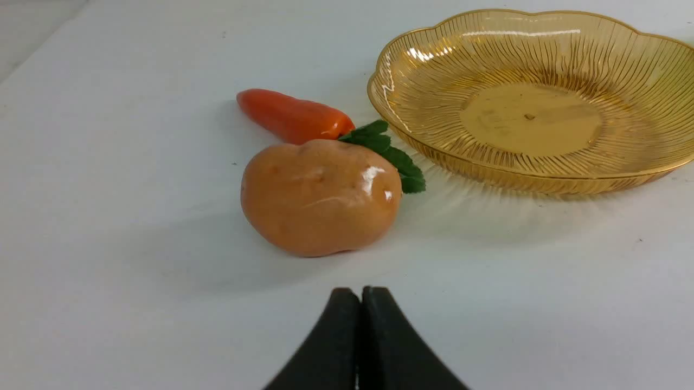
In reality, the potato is 9.0 cm wide.
